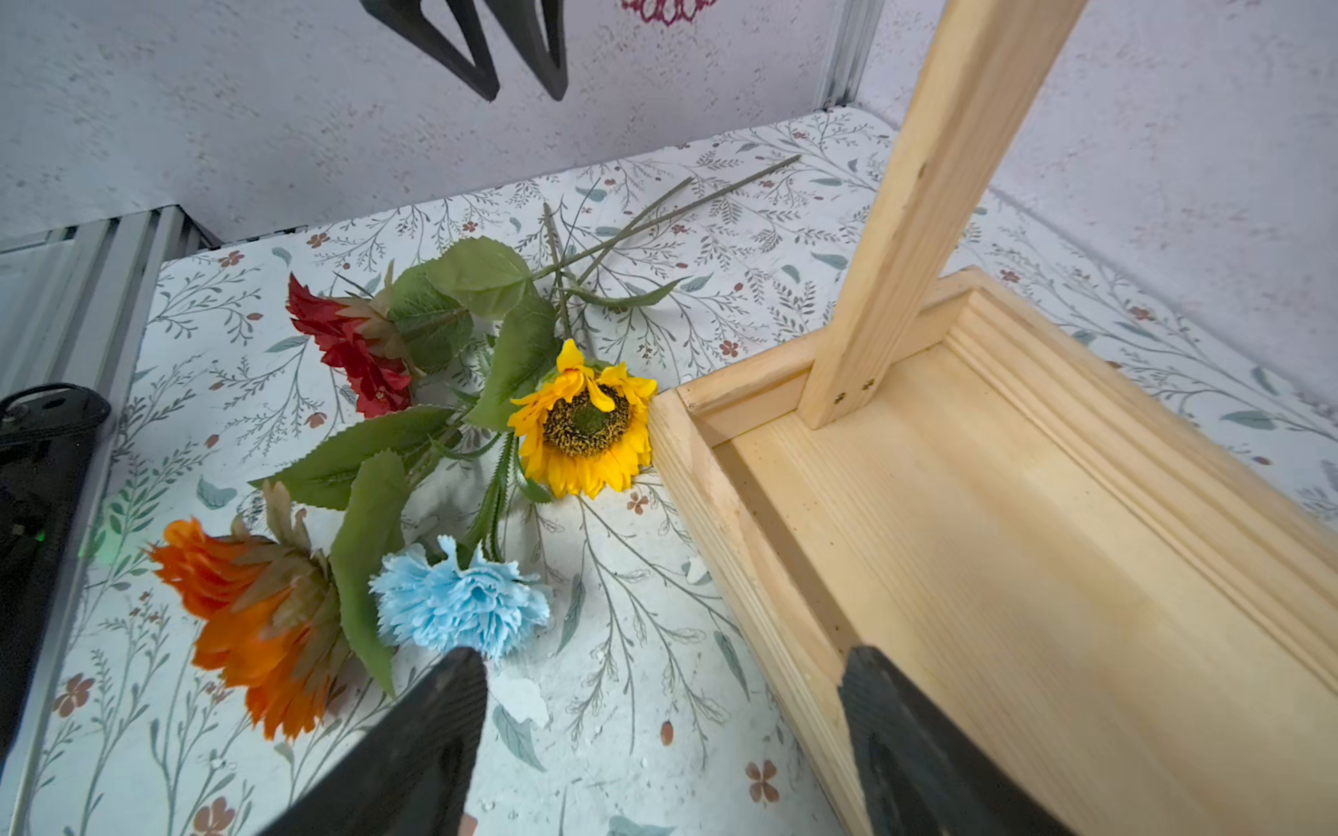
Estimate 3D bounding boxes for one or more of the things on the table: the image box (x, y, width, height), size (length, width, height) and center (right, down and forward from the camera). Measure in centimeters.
- orange artificial flower: [151, 484, 200, 255], [6.8, 3.9, 8.1], [-14.9, 7.4, 18.8] cm

